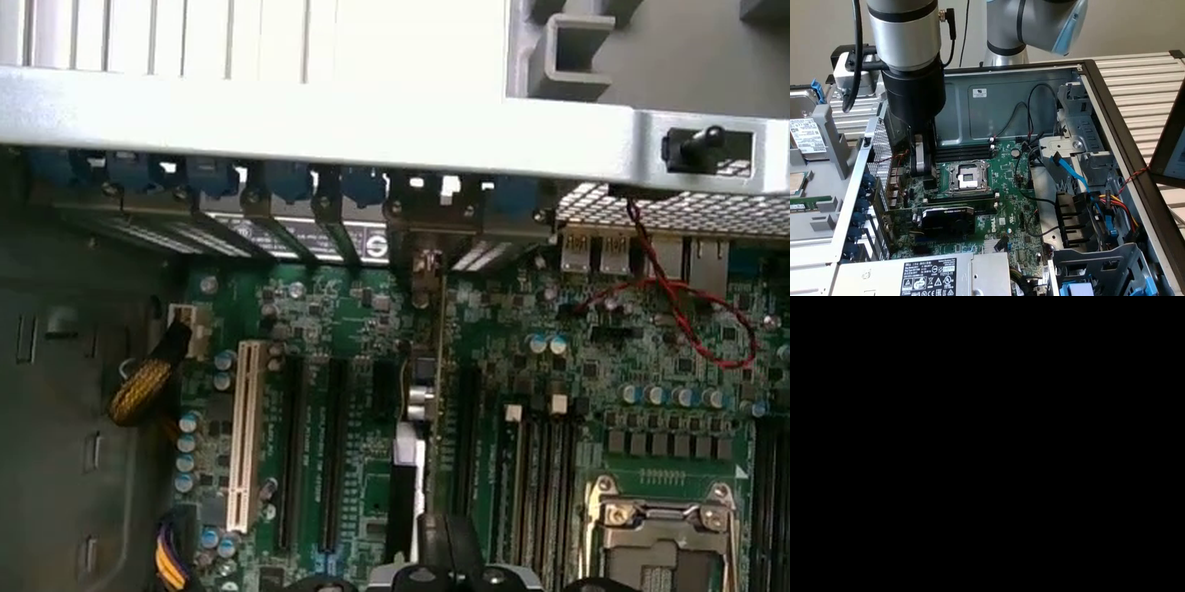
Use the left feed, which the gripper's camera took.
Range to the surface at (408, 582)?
10.4 cm

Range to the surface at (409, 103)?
12.1 cm

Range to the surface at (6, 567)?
16.2 cm

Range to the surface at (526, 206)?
15.4 cm

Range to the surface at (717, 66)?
28.9 cm

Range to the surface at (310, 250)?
23.9 cm

